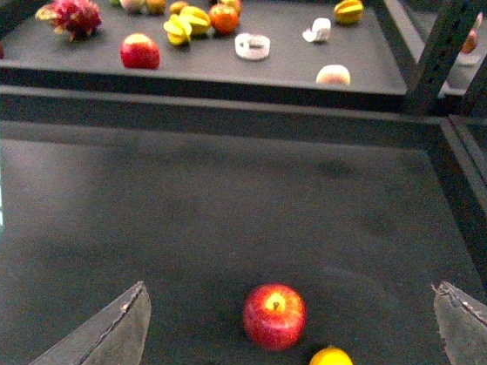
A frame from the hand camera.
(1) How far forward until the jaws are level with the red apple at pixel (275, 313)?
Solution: approx. 8.9 in
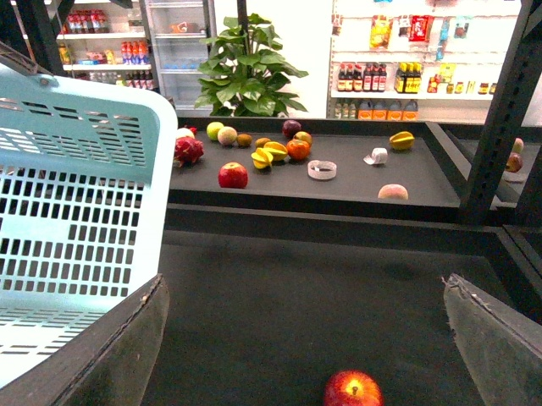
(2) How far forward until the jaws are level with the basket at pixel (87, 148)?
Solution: approx. 12.6 in
